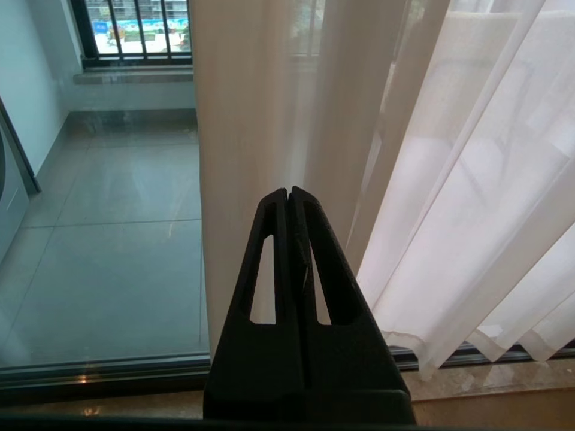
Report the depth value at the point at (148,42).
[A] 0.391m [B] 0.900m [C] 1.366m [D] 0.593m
C
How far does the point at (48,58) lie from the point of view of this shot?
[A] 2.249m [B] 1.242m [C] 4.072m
B
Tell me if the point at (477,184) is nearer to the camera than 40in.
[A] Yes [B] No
A
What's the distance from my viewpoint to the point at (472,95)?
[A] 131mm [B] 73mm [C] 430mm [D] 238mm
C
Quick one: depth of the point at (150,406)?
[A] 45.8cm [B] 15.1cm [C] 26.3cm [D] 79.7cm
D
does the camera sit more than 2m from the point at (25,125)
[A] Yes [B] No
B
